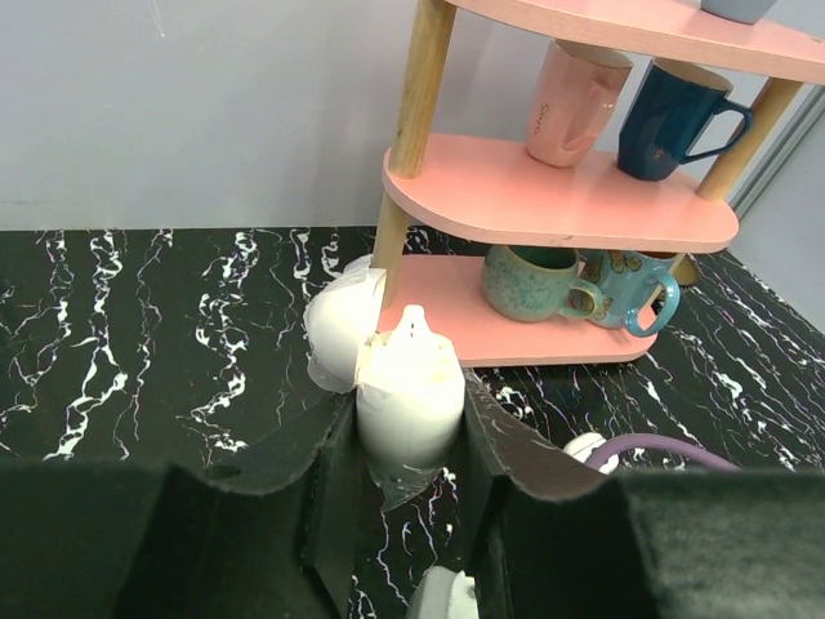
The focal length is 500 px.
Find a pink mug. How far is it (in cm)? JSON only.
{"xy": [583, 78], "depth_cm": 46.4}
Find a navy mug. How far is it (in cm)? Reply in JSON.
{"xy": [679, 96], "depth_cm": 49.5}
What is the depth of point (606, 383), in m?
0.600
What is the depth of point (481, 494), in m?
0.086
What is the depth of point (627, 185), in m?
0.548
